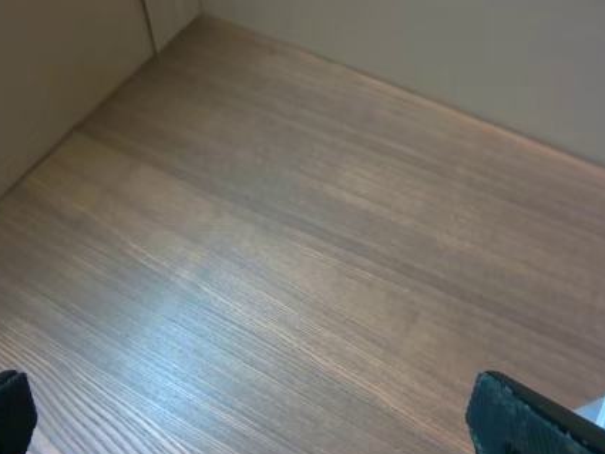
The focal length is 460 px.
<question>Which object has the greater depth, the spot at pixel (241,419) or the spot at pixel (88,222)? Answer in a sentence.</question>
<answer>I think the spot at pixel (88,222).</answer>
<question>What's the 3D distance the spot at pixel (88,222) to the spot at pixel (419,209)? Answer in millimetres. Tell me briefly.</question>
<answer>About 371 mm.</answer>
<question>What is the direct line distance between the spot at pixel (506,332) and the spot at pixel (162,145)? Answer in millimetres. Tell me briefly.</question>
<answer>Close to 432 mm.</answer>
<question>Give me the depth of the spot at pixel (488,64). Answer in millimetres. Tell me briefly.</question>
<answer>Around 555 mm.</answer>
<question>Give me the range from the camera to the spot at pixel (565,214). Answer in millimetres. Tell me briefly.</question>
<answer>Close to 540 mm.</answer>
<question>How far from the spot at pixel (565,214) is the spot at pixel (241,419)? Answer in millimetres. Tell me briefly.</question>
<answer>413 mm or so.</answer>
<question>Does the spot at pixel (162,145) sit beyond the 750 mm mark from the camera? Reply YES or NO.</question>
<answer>NO</answer>
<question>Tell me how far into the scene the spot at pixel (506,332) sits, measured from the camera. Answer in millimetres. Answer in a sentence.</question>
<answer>The spot at pixel (506,332) sits about 464 mm away.</answer>
